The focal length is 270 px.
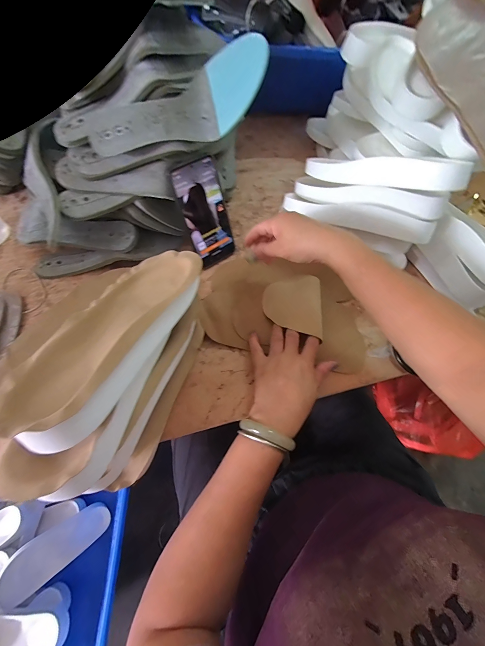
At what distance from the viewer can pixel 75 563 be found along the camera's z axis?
2.198 ft

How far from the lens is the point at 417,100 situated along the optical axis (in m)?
0.377

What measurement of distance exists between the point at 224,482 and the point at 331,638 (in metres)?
0.155

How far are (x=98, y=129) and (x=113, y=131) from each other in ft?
0.075

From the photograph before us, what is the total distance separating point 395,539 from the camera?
8.03 inches

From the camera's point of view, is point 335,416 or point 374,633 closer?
point 374,633

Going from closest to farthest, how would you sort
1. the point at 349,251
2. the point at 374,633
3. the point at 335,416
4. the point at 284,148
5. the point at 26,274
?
the point at 374,633, the point at 349,251, the point at 26,274, the point at 335,416, the point at 284,148

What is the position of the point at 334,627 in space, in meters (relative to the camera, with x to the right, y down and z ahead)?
(0.056, 0.185, 0.164)

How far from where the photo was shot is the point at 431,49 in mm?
357

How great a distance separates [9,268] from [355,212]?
58.0 centimetres

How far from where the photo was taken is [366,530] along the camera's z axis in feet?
0.765

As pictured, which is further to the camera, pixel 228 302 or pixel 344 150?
pixel 344 150

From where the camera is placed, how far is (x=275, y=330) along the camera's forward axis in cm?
40.8

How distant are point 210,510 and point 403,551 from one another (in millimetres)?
177

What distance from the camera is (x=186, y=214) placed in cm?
40.8

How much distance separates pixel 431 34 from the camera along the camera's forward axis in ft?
1.220

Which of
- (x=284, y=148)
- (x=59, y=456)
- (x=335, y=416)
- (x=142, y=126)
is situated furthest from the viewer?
(x=284, y=148)

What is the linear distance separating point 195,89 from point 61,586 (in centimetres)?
103.1

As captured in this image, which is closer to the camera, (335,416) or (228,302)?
(228,302)

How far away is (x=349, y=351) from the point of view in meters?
0.421

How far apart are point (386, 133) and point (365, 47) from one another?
0.417 feet

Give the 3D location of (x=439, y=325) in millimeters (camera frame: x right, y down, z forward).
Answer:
(218, 2, 299)

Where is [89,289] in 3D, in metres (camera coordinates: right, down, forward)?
(-0.239, -0.052, 0.422)
